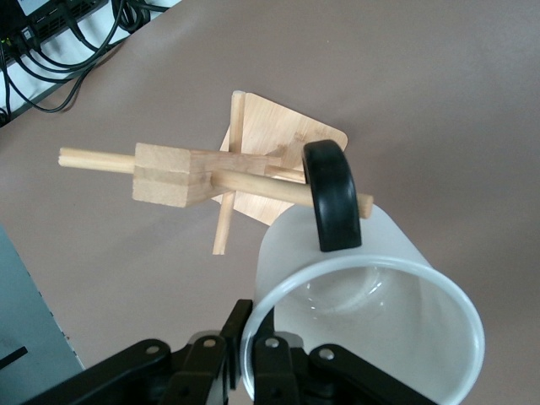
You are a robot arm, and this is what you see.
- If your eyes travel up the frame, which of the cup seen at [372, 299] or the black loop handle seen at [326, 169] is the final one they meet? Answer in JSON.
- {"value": "the black loop handle"}
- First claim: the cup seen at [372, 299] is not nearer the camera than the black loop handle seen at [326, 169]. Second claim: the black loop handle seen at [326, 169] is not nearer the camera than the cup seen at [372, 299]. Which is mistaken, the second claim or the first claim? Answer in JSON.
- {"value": "the second claim"}
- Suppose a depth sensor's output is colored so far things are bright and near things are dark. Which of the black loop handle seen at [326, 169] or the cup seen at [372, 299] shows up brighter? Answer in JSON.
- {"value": "the cup"}
